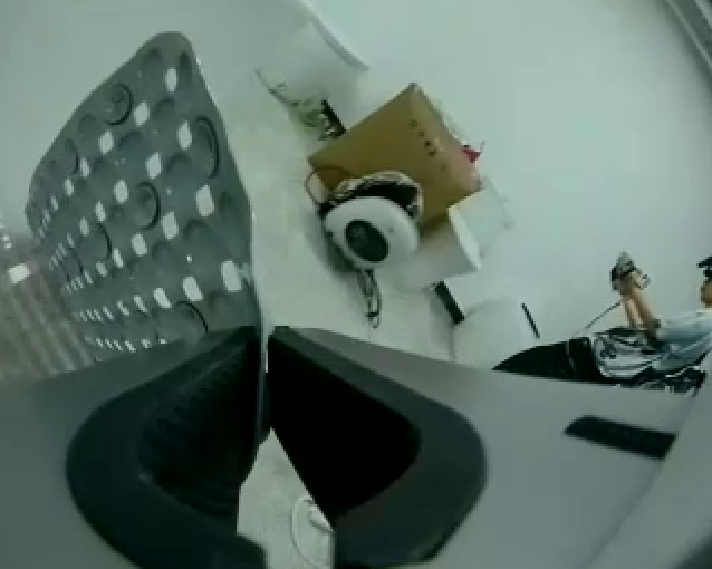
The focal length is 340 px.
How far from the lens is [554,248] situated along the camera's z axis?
234.3 cm

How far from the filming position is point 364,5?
1.788 meters

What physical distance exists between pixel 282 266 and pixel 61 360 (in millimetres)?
709

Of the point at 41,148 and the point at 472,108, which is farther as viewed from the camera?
the point at 472,108

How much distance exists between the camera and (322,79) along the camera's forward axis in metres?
1.636

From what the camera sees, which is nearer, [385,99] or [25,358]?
[25,358]

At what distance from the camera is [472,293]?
101.94 inches

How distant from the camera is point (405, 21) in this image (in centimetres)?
181.5

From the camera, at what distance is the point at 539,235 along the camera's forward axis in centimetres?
232.1

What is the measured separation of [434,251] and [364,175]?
635mm

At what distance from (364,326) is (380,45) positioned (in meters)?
1.801

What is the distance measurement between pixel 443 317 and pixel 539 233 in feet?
2.830

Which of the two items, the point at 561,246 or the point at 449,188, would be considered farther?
the point at 561,246

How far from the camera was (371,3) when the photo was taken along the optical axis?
70.03 inches

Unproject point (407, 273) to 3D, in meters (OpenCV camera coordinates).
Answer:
(0.292, -0.059, 2.014)

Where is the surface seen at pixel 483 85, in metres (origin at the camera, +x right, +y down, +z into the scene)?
(0.891, -1.201, 1.946)

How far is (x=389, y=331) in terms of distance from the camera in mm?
1607
